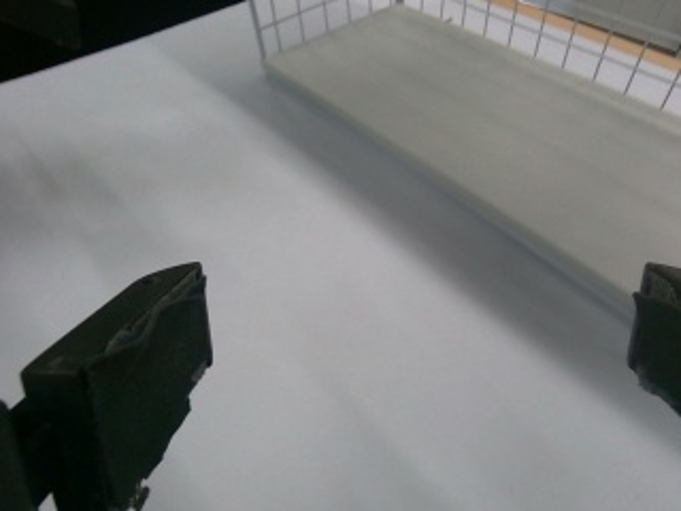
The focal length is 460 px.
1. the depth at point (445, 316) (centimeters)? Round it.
23cm.
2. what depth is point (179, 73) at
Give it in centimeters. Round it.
41cm.
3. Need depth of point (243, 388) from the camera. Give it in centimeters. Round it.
22cm.
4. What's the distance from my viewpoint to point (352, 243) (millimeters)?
264mm.
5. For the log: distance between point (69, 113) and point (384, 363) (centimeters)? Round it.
33cm.
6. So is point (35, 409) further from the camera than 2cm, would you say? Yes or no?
Yes.
